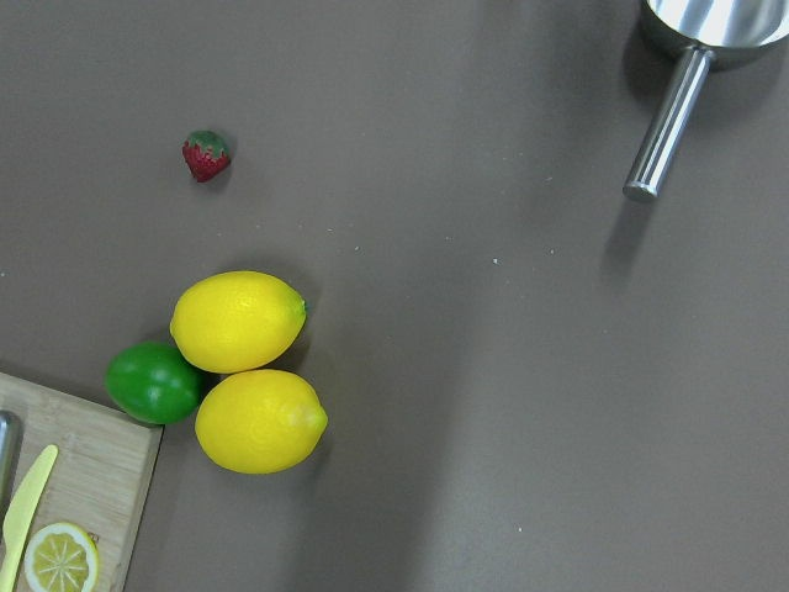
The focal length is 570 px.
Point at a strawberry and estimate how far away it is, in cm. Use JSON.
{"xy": [206, 154], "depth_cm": 40.3}
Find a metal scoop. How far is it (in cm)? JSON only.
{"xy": [710, 33], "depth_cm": 33.6}
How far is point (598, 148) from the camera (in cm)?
37.7
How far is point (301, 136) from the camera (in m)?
0.42
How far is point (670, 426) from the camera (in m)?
0.35
